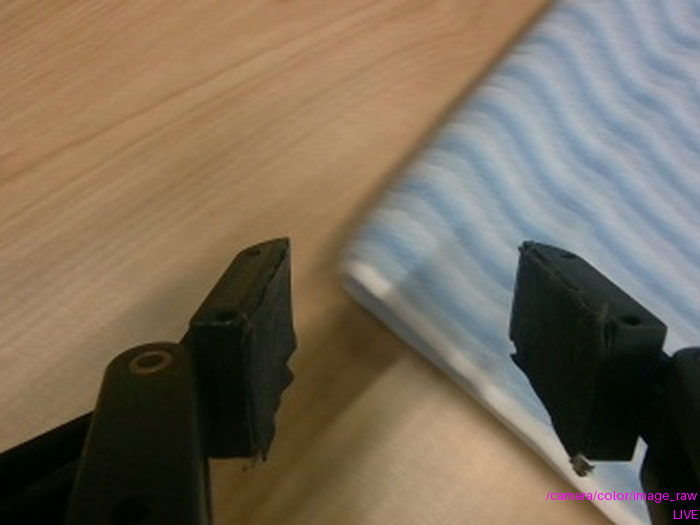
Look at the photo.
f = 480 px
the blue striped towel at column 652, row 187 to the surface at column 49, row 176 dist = 7.7 in.
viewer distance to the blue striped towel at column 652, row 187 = 6.4 in.
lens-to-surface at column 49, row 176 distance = 5.6 in.
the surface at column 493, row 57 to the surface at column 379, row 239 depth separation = 1.3 in.
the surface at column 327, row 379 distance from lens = 5.4 in.
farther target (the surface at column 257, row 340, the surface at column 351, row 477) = The surface at column 351, row 477.
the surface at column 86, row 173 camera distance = 5.7 in.
